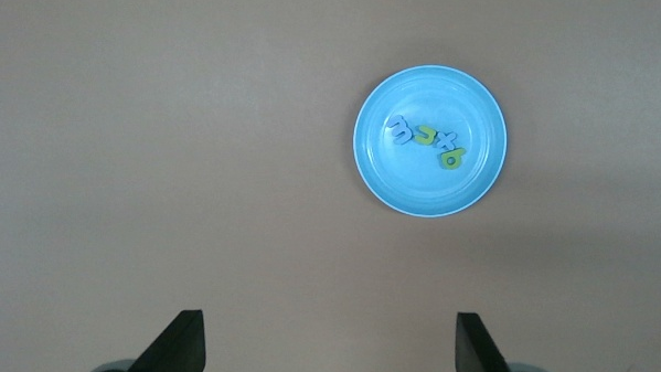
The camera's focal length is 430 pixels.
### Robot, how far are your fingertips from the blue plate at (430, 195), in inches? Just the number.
17.2

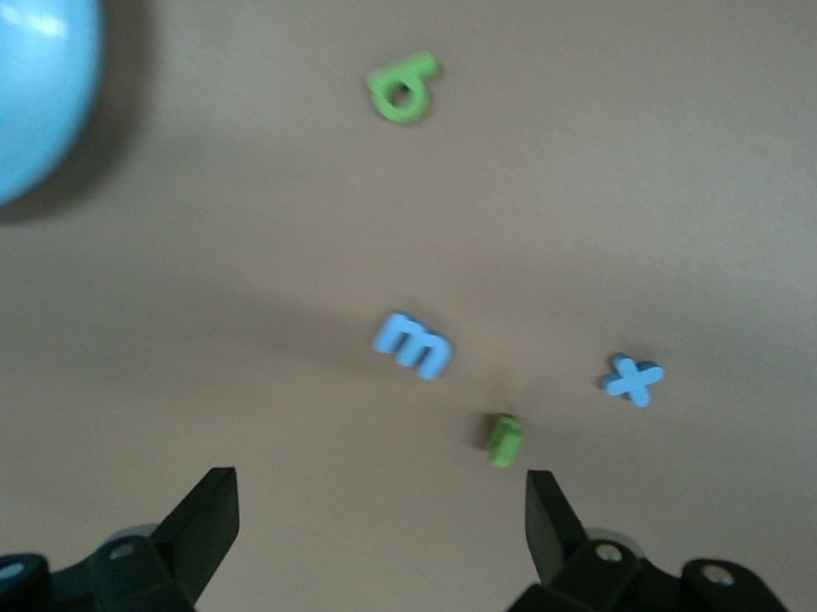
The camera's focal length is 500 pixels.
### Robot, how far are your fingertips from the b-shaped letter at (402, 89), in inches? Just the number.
7.2

